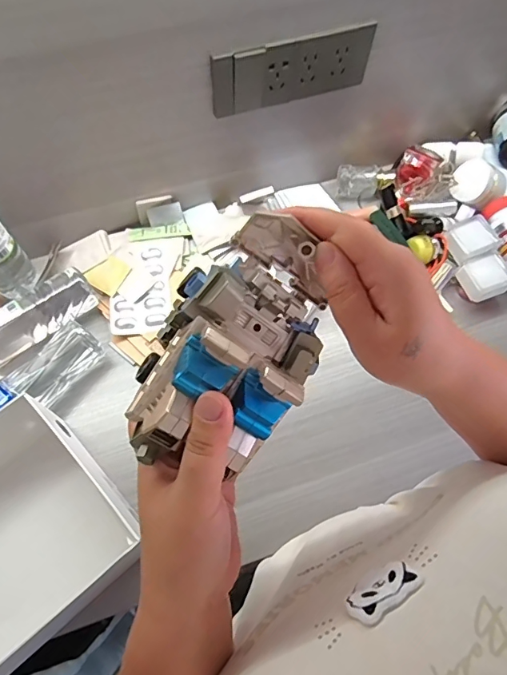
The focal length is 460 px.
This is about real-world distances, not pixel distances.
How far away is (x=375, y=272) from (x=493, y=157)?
0.62 m

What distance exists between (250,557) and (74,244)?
0.50 m

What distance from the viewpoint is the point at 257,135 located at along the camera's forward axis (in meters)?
0.67

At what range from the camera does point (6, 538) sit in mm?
540

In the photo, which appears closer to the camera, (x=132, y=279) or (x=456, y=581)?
(x=456, y=581)

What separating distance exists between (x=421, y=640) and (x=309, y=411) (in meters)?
0.40

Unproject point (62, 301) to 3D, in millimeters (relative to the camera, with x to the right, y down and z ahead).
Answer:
(-257, -45, 624)

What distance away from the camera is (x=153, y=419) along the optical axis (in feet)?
0.77

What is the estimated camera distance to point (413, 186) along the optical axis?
0.73 meters

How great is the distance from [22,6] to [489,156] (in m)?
0.64

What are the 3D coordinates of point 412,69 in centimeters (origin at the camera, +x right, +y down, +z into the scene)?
(22.8, -38.1, 70.1)

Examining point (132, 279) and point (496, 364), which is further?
point (132, 279)

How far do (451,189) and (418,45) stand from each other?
0.20 m

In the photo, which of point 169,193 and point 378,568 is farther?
point 169,193

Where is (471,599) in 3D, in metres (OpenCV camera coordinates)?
(0.106, 0.129, 0.212)

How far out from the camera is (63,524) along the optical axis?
1.855ft

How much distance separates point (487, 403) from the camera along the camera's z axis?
0.28m

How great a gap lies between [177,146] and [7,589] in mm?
584

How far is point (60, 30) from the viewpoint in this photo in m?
0.47

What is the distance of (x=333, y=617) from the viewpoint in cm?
24.1

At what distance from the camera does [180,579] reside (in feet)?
0.73

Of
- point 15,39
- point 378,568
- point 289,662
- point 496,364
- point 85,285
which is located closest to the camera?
point 289,662

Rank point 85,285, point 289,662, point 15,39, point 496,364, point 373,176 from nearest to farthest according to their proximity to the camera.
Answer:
point 289,662
point 496,364
point 15,39
point 85,285
point 373,176
